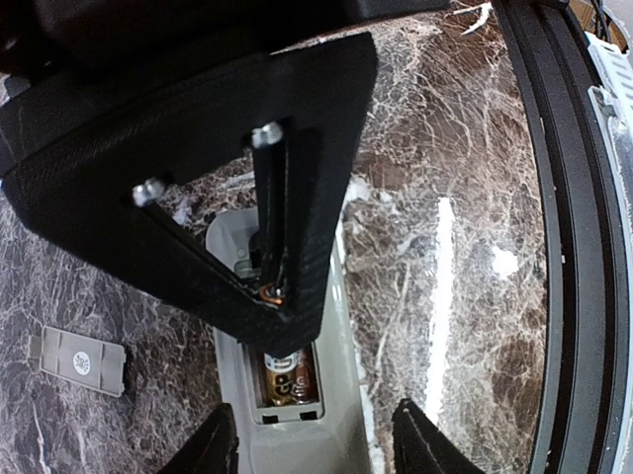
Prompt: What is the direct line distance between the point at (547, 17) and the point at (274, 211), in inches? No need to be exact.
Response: about 11 inches

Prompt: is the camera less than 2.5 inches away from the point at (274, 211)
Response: no

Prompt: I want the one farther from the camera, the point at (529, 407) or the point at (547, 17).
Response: the point at (547, 17)

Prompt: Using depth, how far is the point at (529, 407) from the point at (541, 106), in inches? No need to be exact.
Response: about 6 inches

